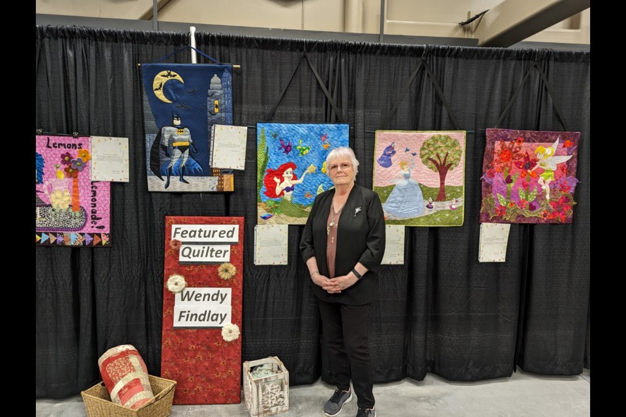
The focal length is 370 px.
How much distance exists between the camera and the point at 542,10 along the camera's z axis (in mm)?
2279

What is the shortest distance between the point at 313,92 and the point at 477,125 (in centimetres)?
121

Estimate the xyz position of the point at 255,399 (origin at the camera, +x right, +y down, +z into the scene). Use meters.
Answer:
(-0.35, 1.15, 2.21)

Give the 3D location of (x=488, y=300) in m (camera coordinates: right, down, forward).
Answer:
(1.29, 0.67, 2.71)

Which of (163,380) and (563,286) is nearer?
(163,380)

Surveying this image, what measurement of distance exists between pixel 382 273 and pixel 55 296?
219 centimetres

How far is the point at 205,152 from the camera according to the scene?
2451mm

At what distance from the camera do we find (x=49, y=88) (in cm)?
234

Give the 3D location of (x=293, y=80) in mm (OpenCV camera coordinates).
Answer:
(-132, -878, 2525)

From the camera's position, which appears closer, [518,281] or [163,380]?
[163,380]

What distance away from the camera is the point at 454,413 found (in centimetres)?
233

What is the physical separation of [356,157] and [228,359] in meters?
1.59

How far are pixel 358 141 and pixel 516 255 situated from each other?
144 cm

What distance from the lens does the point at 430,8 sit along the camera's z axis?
2.92 m

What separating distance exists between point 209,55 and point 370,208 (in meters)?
1.47

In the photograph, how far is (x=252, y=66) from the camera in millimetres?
2477

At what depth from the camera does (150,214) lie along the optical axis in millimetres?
2477

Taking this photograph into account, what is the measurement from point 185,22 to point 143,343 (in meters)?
2.28

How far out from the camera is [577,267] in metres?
2.75

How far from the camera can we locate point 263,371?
2.38 m
